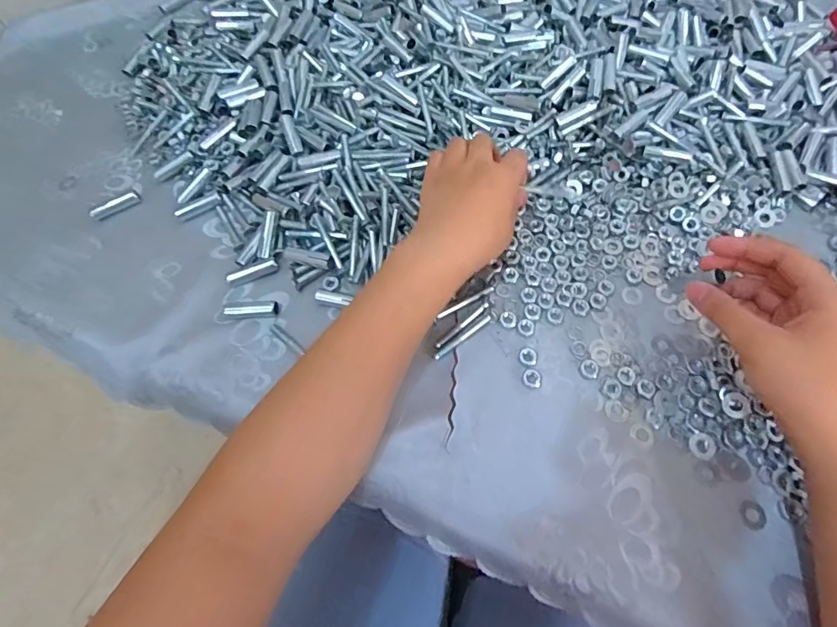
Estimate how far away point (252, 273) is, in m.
0.383
